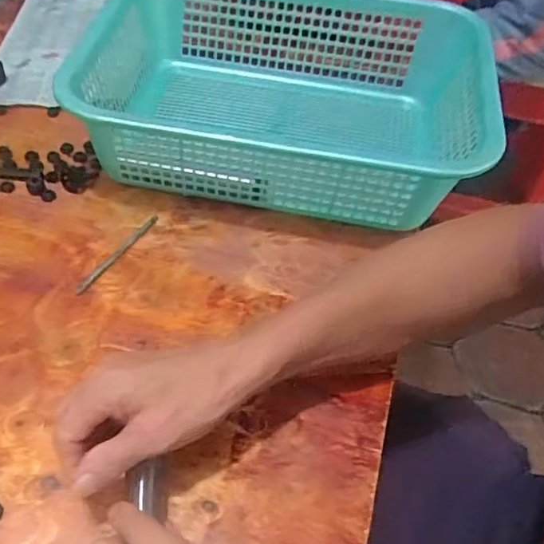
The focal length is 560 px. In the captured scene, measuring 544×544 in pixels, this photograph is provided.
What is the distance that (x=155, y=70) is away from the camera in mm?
680

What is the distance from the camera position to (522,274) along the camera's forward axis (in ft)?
1.344

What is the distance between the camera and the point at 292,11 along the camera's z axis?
0.663 metres

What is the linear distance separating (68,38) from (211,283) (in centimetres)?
44.5

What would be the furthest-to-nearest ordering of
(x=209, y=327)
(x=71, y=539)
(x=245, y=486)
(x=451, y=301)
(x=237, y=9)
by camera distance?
(x=237, y=9) > (x=209, y=327) > (x=451, y=301) > (x=245, y=486) > (x=71, y=539)

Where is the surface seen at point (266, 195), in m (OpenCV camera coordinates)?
(-0.007, -0.069, 0.540)

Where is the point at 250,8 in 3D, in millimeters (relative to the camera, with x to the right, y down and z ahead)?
(-28, -288, 664)

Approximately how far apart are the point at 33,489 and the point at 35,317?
151 millimetres

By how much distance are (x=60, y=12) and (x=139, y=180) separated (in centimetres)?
34.9

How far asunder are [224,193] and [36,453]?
29.5cm

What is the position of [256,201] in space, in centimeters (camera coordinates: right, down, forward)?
(-1.7, -6.5, 54.8)

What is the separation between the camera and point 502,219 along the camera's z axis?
414 millimetres

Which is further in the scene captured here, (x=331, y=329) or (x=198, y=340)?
(x=198, y=340)

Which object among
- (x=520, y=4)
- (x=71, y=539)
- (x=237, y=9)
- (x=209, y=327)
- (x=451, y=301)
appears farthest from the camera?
(x=520, y=4)

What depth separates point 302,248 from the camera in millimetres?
538

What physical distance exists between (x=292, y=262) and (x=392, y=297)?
148 mm

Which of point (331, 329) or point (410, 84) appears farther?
point (410, 84)

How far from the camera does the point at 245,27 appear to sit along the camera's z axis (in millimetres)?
680

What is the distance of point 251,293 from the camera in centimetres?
49.1

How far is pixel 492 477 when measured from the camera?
1.683ft

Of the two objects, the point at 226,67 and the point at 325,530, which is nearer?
the point at 325,530

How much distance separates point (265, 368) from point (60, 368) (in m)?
0.177

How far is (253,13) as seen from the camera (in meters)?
0.667
